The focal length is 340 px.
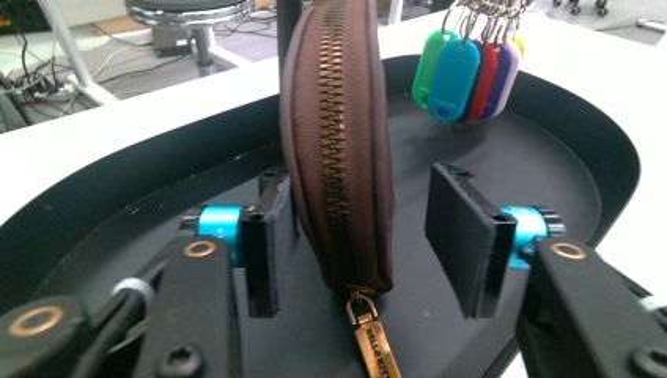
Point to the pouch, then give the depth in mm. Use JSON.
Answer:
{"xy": [337, 142], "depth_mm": 93}

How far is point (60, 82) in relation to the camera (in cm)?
143.9

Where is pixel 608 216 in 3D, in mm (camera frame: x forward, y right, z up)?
(158, 128, -13)

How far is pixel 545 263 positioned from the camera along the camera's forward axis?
0.066m

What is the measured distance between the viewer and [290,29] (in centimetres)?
15.0

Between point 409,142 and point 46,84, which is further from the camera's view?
point 46,84

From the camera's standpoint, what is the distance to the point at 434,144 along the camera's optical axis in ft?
0.687

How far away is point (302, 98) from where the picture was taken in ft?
0.302

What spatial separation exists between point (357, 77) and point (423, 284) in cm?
8.8

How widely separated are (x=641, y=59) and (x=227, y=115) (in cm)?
39.4

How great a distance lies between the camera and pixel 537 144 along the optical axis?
21.0 cm

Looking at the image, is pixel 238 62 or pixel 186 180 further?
pixel 238 62

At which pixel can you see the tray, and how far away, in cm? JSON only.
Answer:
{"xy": [551, 118], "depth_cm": 21.2}

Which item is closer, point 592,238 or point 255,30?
point 592,238

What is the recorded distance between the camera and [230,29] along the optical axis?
2005 mm

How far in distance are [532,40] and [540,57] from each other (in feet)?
0.157

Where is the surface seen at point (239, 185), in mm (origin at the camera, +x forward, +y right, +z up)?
(175, -48, 2)

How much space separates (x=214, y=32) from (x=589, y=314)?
223.6 cm

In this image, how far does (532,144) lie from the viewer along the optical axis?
0.690ft
